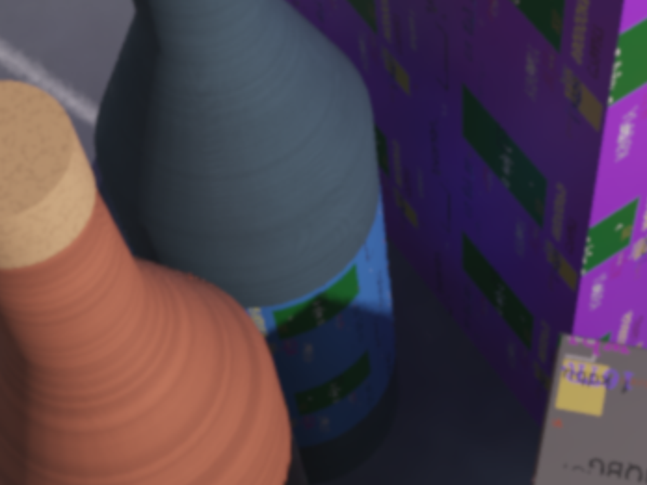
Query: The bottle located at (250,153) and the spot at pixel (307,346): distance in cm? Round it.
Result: 9cm
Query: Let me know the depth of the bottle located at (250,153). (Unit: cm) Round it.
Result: 37cm
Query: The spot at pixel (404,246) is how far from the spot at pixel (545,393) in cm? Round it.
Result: 9cm
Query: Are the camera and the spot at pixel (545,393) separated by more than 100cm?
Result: no
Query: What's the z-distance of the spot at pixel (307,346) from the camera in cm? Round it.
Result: 45cm
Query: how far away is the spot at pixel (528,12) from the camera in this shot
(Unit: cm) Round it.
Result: 36cm
